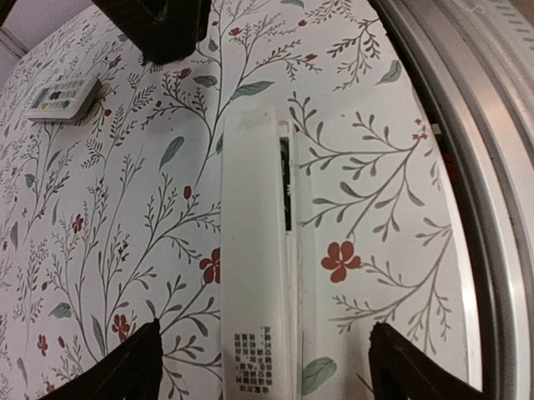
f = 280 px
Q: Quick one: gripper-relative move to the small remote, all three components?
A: Left by 19.7 centimetres, up by 7.7 centimetres, forward by 17.4 centimetres.
